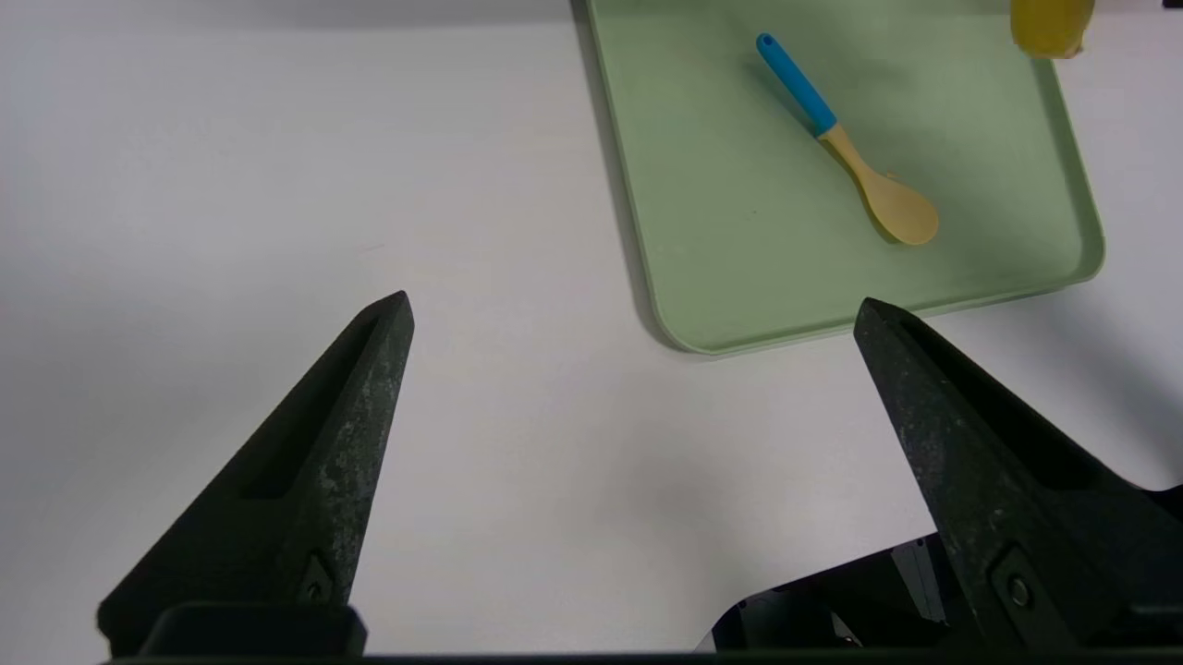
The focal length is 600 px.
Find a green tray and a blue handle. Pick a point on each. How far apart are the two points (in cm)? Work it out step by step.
Green tray: pixel (765, 250), depth ≈ 38.2 cm
Blue handle: pixel (774, 54), depth ≈ 38.4 cm
Offset across the image ≈ 12.8 cm
Depth offset = 38.4 - 38.2 = 0.2 cm
Total distance = sqrt(offset across the image^2 + depth offset^2) = sqrt(12.8^2 + 0.2^2) = 12.8 cm
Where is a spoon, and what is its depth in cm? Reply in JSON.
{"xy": [901, 209], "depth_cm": 40.6}
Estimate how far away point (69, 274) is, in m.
0.283
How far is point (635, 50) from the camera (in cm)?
38.2
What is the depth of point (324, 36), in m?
0.334
